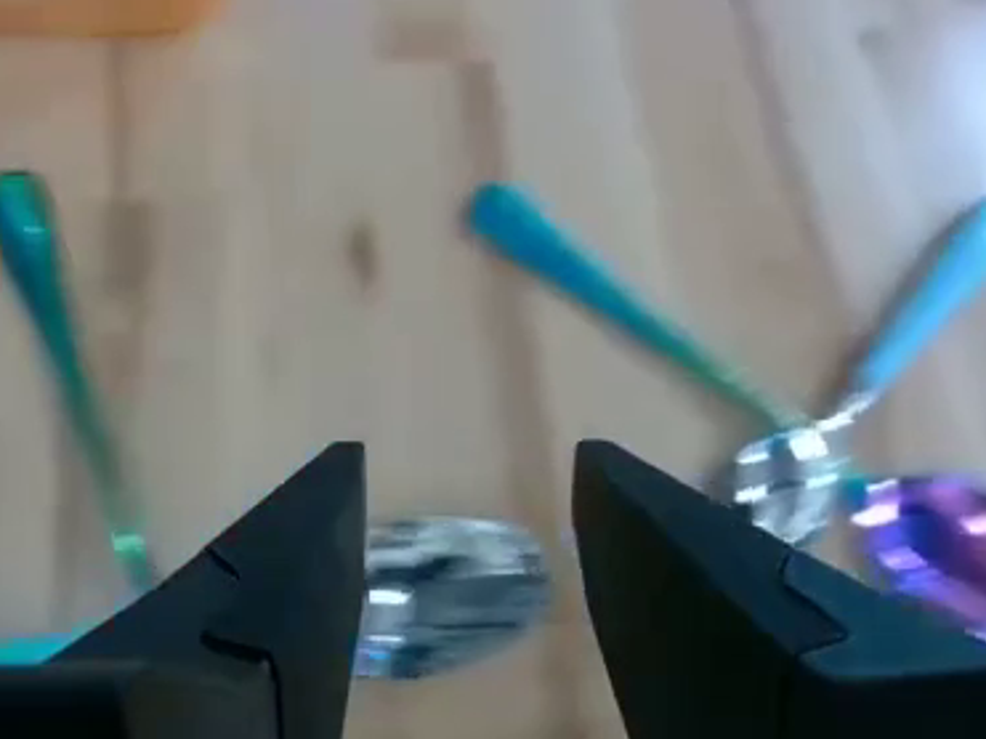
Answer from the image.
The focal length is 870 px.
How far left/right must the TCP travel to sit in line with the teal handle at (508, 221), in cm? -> 1.9 cm right.
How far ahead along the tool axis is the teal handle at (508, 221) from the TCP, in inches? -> 6.3 in.
